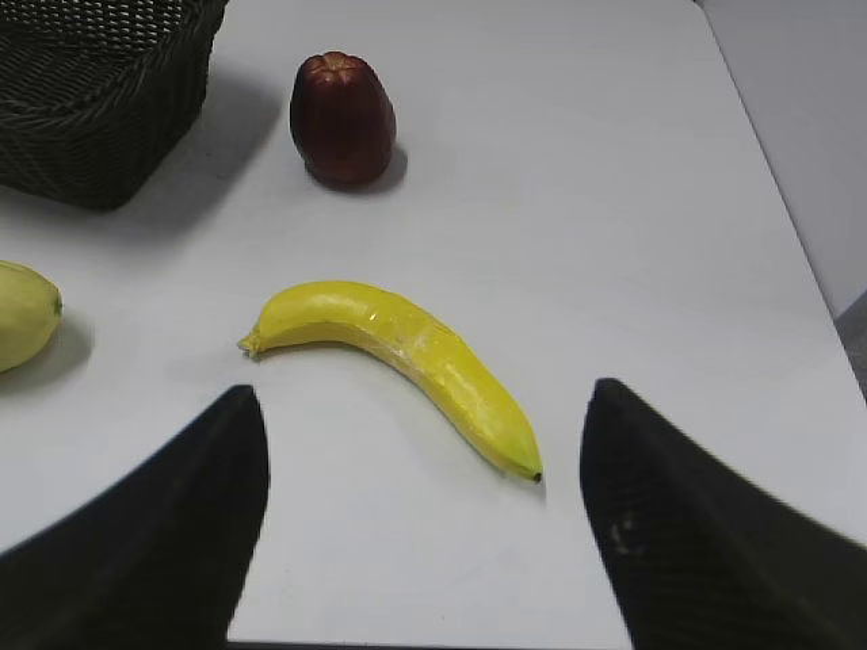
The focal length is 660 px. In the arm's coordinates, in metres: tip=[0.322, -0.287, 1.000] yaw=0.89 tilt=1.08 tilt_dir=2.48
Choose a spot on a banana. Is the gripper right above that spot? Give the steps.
Banana: at (400, 359)
Where the gripper would land: below the picture
Offset right in the picture: about -0.019 m
Offset up in the picture: about 0.139 m
Picture right, in the arm's axes = (cos(yaw), sin(yaw)) = (cos(0.89), sin(0.89)) = (0.629, 0.777)
Picture up, in the arm's axes = (-sin(yaw), cos(yaw)) = (-0.777, 0.629)
Move = offset right * picture right + offset up * picture up = -0.019 * (0.629, 0.777) + 0.139 * (-0.777, 0.629) = (-0.120, 0.073) m
New position = tip + move = (0.322, -0.287) + (-0.120, 0.073) = (0.202, -0.214) m
Distance to move = sqrt((-0.120)^2 + 0.073^2) = 0.140 m
Lined up (within 0.02 m)? 0.140 >= 0.02, so no
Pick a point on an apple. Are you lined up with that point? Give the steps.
Apple: at (343, 118)
Where the gripper would land: below the picture
Offset right in the picture: about -0.053 m
Offset up in the picture: about 0.291 m
Picture right, in the arm's axes = (cos(yaw), sin(yaw)) = (cos(0.89), sin(0.89)) = (0.629, 0.777)
Picture up, in the arm's axes = (-sin(yaw), cos(yaw)) = (-0.777, 0.629)
Move = offset right * picture right + offset up * picture up = -0.053 * (0.629, 0.777) + 0.291 * (-0.777, 0.629) = (-0.259, 0.142) m
New position = tip + move = (0.322, -0.287) + (-0.259, 0.142) = (0.063, -0.145) m
Distance to move = sqrt((-0.259)^2 + 0.142^2) = 0.295 m
Lined up (within 0.02 m)? 0.295 >= 0.02, so no
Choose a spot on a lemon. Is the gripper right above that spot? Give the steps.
Lemon: at (23, 314)
Where the gripper would land: below the picture
Offset right in the picture: about -0.206 m
Offset up in the picture: about 0.150 m
Picture right, in the arm's axes = (cos(yaw), sin(yaw)) = (cos(0.89), sin(0.89)) = (0.629, 0.777)
Picture up, in the arm's axes = (-sin(yaw), cos(yaw)) = (-0.777, 0.629)
Move = offset right * picture right + offset up * picture up = -0.206 * (0.629, 0.777) + 0.150 * (-0.777, 0.629) = (-0.246, -0.066) m
New position = tip + move = (0.322, -0.287) + (-0.246, -0.066) = (0.076, -0.353) m
Distance to move = sqrt((-0.246)^2 + (-0.066)^2) = 0.255 m
Lined up (within 0.02 m)? 0.255 >= 0.02, so no
